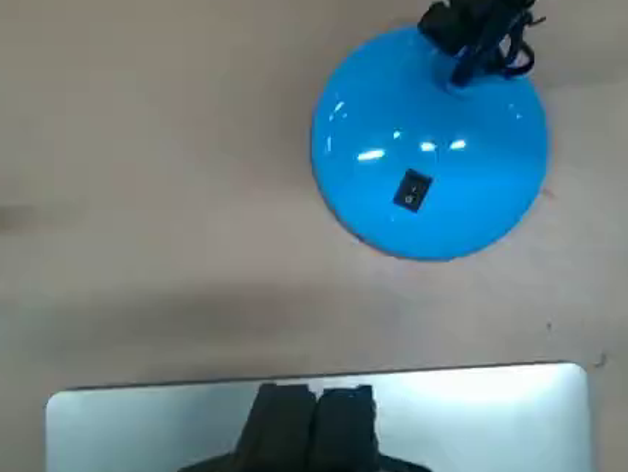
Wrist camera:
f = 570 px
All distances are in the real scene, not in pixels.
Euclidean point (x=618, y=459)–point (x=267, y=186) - 26.1 centimetres
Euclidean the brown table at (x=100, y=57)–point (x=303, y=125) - 12.9 centimetres
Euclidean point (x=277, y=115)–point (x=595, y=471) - 28.1 centimetres
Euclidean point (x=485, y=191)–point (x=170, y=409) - 21.9 centimetres
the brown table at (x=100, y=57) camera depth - 34.8 centimetres
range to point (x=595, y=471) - 31.7 centimetres
